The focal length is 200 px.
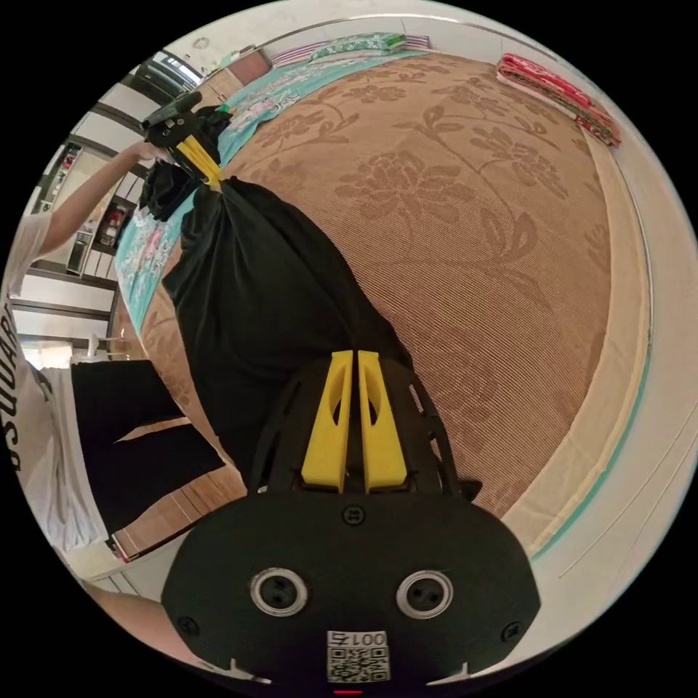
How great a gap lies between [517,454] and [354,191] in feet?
1.26

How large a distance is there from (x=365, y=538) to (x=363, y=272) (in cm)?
23.0

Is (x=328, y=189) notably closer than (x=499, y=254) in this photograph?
No

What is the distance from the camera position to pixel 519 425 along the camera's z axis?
0.537ft

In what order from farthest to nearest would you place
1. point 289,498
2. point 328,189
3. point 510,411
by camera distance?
1. point 328,189
2. point 510,411
3. point 289,498

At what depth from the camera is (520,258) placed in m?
0.17

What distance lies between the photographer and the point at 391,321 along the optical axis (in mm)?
209

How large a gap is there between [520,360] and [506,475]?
0.13 metres

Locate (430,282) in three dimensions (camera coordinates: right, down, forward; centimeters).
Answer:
(8.5, -7.8, 20.0)

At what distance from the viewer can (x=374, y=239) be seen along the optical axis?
218mm

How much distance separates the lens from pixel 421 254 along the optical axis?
0.668ft

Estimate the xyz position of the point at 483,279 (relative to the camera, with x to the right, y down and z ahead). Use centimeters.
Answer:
(14.3, -8.2, 18.4)

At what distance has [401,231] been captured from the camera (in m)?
0.21

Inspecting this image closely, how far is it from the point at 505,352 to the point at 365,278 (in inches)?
6.75

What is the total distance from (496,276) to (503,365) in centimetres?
9.6

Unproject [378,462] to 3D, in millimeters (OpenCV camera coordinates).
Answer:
(9, 37, 64)

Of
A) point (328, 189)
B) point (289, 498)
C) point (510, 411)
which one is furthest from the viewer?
point (328, 189)

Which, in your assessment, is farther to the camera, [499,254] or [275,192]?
[275,192]

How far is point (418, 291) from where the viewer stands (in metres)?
0.20

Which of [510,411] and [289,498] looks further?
[510,411]

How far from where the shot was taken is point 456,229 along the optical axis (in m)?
0.19

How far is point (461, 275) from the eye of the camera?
7.50 inches

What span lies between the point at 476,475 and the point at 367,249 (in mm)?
284
